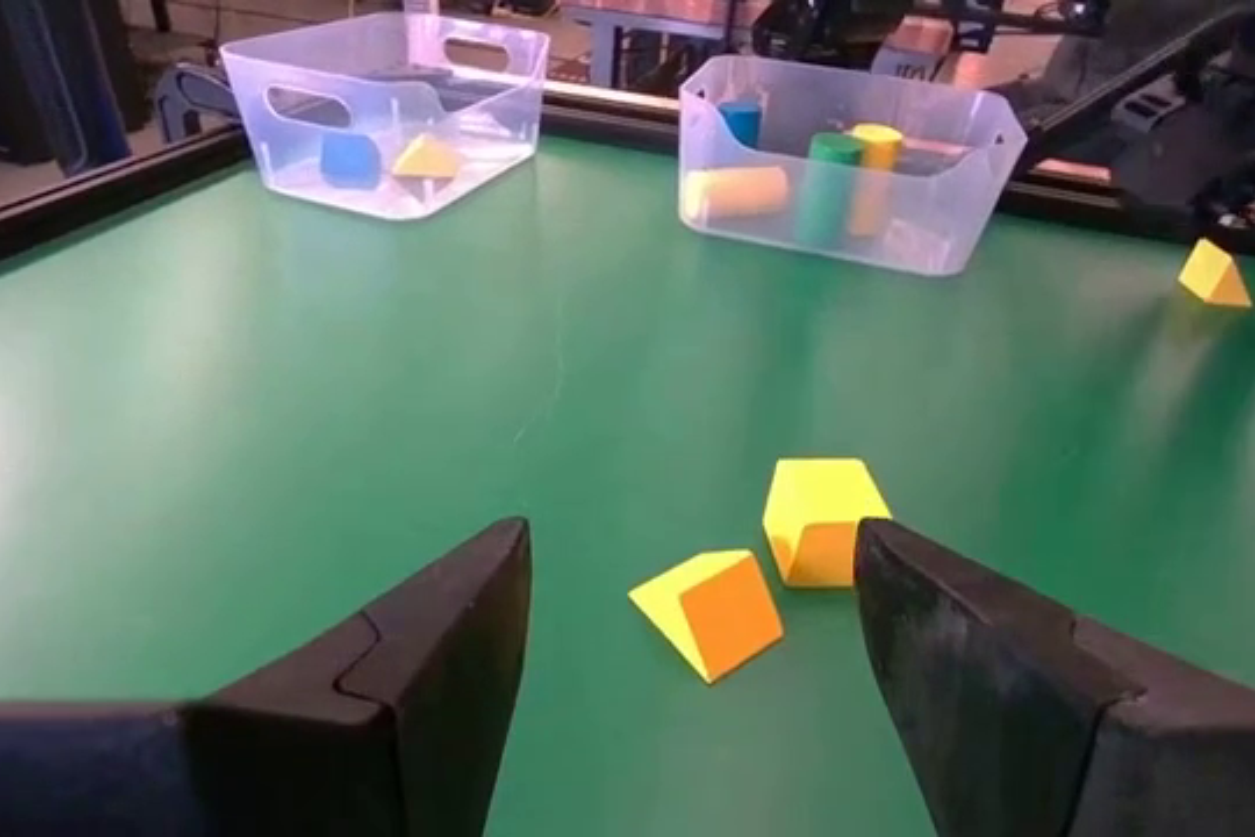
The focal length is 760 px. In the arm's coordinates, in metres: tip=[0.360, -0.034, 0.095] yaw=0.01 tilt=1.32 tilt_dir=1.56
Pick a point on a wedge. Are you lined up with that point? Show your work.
Wedge: pixel (712, 610)
Spot straight below the gripper: below the picture
Offset right in the picture ≈ 0.020 m
Offset up in the picture ≈ 0.070 m
Picture right, in the arm's axes = (cos(yaw), sin(yaw)) = (cos(0.01), sin(0.01)) = (1.000, 0.010)
Picture up, in the arm's axes = (-sin(yaw), cos(yaw)) = (-0.010, 1.000)
Move = offset right * picture right + offset up * picture up = 0.020 * (1.000, 0.010) + 0.070 * (-0.010, 1.000) = (0.019, 0.070) m
Goal = tip + move = (0.360, -0.034) + (0.019, 0.070) = (0.379, 0.036) m
Length of the move = sqrt(0.019^2 + 0.070^2) = 0.073 m
Lined up (within 0.02 m)? 0.073 >= 0.02, so no
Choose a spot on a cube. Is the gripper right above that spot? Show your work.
Cube: pixel (819, 517)
Spot straight below the gripper: below the picture
Offset right in the picture ≈ 0.052 m
Offset up in the picture ≈ 0.094 m
Picture right, in the arm's axes = (cos(yaw), sin(yaw)) = (cos(0.01), sin(0.01)) = (1.000, 0.010)
Picture up, in the arm's axes = (-sin(yaw), cos(yaw)) = (-0.010, 1.000)
Move = offset right * picture right + offset up * picture up = 0.052 * (1.000, 0.010) + 0.094 * (-0.010, 1.000) = (0.051, 0.095) m
Goal = tip + move = (0.360, -0.034) + (0.051, 0.095) = (0.411, 0.061) m
Length of the move = sqrt(0.051^2 + 0.095^2) = 0.108 m
Lined up (within 0.02 m)? 0.108 >= 0.02, so no
